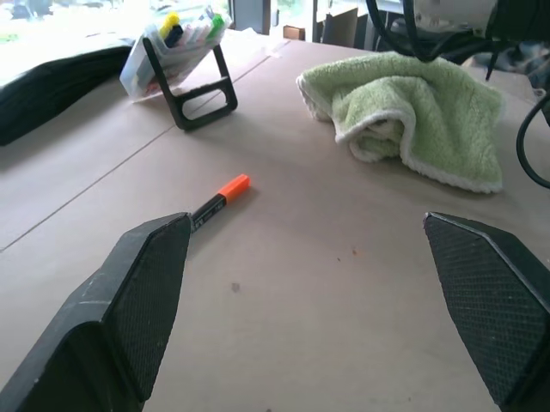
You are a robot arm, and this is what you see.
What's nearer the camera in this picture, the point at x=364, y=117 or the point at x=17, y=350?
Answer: The point at x=17, y=350.
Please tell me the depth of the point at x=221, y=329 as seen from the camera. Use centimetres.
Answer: 18 centimetres.
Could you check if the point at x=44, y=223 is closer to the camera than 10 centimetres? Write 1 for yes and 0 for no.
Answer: 0
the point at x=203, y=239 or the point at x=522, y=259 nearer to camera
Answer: The point at x=522, y=259.
